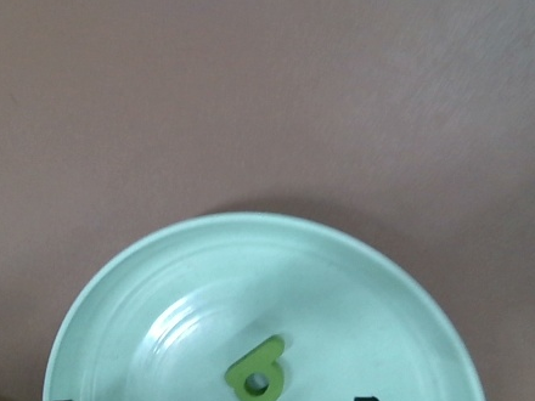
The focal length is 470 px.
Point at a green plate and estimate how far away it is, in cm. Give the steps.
Position in the image: (214, 356)
Edge pixels: (48, 368), (473, 368)
Apparent size = 473 - 48 = 425 px
True size ≈ 18.6 cm
Distance from the camera = focal length · true size / apparent size = 470 · 18.6 / 425 = 20.6 cm
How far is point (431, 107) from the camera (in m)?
0.206
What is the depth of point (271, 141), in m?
0.220
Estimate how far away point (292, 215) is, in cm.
22.1
